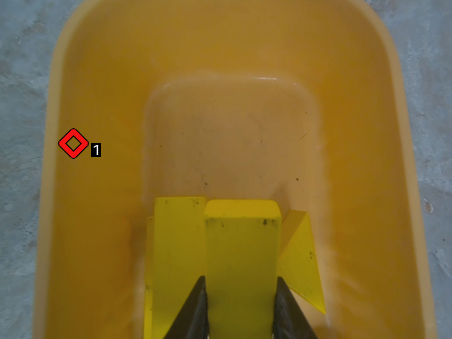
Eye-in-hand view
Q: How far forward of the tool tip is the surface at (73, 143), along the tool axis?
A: 0.022m in the pointing direction.
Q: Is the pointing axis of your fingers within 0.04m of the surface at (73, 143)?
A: No.
